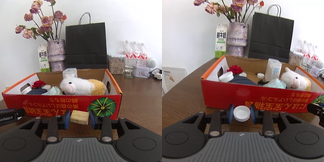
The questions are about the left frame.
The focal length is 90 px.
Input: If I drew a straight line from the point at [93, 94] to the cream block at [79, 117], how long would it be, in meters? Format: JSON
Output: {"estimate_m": 0.11}
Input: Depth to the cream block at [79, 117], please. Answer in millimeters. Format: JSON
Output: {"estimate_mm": 126}
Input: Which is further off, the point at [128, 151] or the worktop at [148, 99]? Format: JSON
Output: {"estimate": "worktop at [148, 99]"}
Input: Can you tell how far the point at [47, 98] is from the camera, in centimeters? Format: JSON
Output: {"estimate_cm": 18}
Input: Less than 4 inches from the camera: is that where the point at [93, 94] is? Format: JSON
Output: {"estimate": false}
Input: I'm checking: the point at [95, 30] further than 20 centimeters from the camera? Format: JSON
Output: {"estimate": true}
